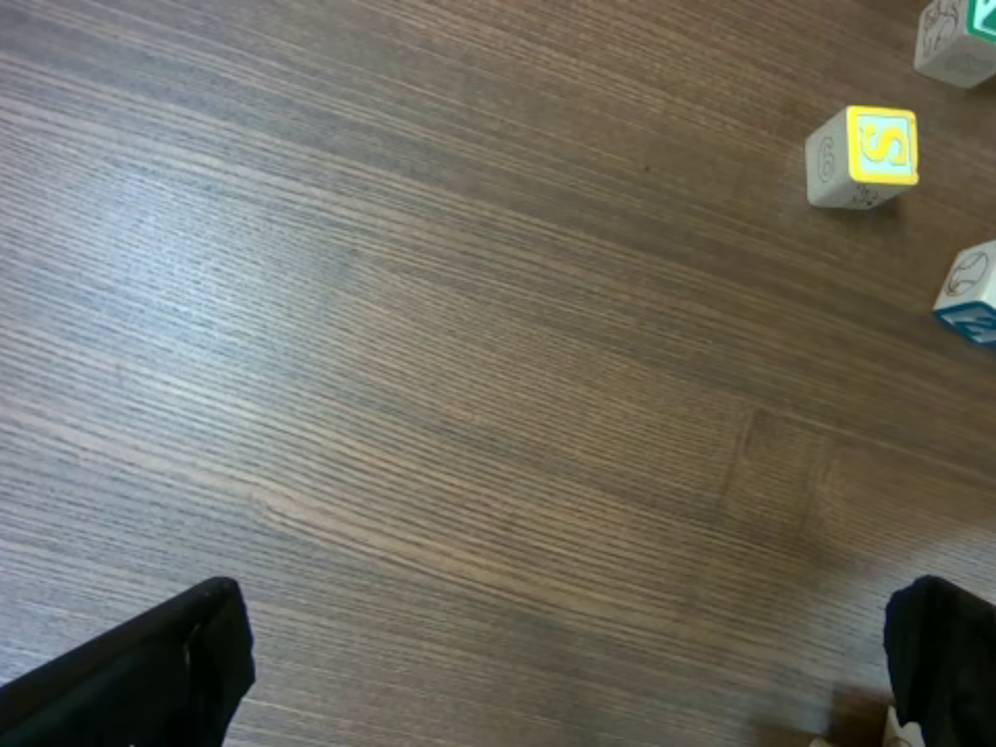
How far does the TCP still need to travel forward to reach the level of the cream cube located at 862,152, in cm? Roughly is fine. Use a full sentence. The forward distance from the fingertips along the gripper's axis to the cream cube located at 862,152 is 19 cm.
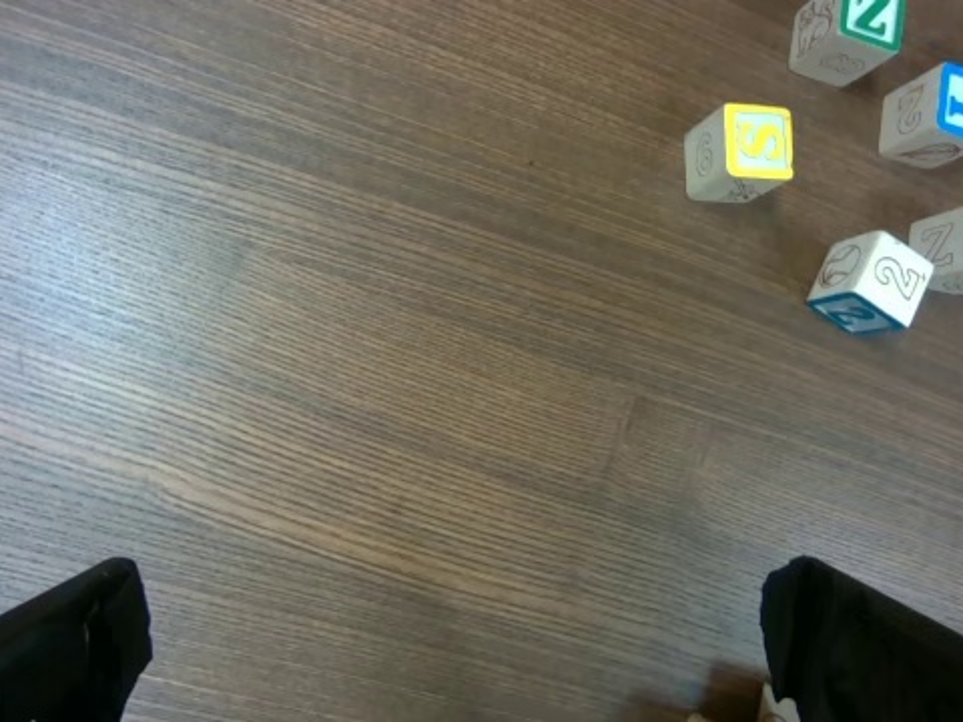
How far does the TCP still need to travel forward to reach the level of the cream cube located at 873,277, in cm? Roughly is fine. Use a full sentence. The forward distance from the fingertips along the gripper's axis to the cream cube located at 873,277 is 18 cm.
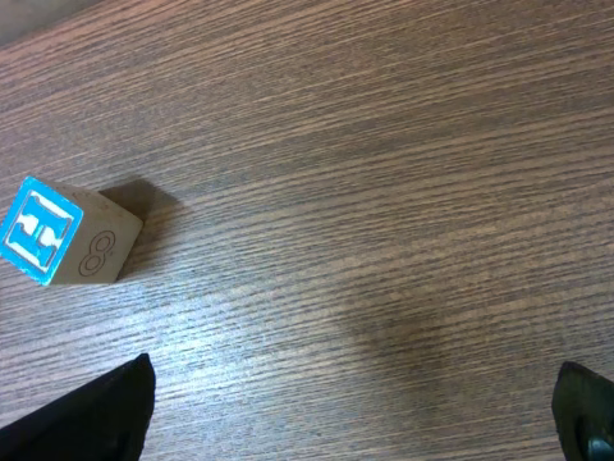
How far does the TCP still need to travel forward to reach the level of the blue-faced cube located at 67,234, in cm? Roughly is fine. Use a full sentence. The forward distance from the fingertips along the gripper's axis to the blue-faced cube located at 67,234 is 6 cm.
